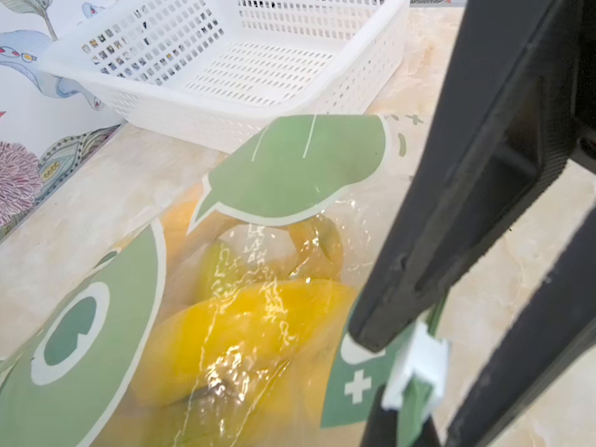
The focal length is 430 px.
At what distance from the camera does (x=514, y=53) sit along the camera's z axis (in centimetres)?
6.6

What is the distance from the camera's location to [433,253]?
85mm

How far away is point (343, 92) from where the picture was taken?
0.365 metres

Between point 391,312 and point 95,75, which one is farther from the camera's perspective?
point 95,75

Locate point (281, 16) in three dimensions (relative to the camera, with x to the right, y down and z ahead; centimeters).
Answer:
(-1.9, -24.9, 54.5)

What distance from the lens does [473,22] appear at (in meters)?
0.072

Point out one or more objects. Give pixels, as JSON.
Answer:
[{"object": "banana", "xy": [245, 331]}]

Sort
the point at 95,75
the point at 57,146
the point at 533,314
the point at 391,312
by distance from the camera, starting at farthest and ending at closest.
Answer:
the point at 57,146 > the point at 95,75 > the point at 391,312 > the point at 533,314

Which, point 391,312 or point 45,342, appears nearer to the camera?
point 391,312

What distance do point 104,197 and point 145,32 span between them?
19.9 centimetres

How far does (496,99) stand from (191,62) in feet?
1.916

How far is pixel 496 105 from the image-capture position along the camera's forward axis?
6.9 centimetres

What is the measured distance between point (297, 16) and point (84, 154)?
302mm

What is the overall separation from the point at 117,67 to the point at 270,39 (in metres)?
0.179

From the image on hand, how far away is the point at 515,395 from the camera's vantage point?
2.77 inches

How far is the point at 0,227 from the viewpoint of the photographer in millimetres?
538

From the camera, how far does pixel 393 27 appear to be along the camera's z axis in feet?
1.288

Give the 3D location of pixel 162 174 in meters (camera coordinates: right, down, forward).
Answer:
(-0.134, -0.052, 0.493)
